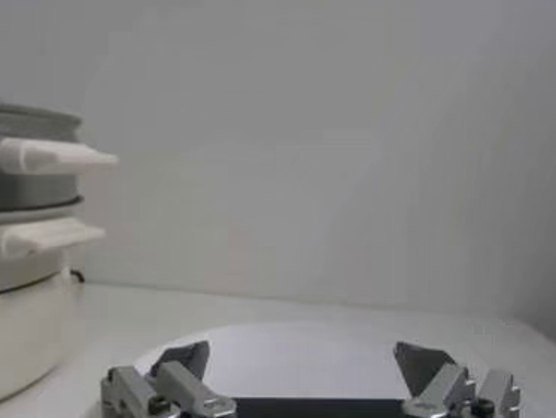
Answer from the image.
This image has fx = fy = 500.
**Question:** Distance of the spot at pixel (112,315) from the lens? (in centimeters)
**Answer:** Roughly 58.9 centimeters.

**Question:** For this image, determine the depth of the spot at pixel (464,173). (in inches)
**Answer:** Looks like 26.2 inches.

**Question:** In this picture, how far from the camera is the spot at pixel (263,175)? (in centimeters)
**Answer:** 69.1 centimeters from the camera.

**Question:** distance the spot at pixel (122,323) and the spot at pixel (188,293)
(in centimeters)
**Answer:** Approximately 15.3 centimeters.

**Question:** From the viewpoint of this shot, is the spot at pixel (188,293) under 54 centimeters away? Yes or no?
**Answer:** No

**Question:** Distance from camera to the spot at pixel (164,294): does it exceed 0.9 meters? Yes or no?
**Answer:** No

